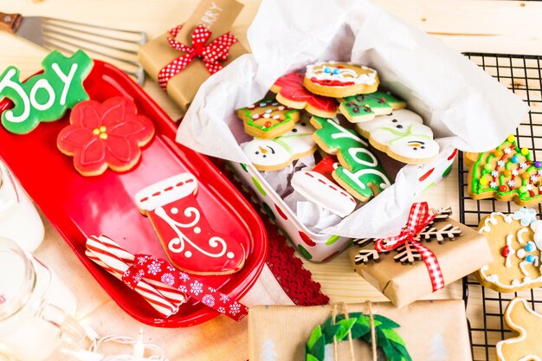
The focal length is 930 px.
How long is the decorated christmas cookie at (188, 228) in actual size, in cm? 9.1 cm
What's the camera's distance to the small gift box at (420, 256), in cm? 69.8 cm
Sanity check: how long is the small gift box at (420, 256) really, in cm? 10.0 cm
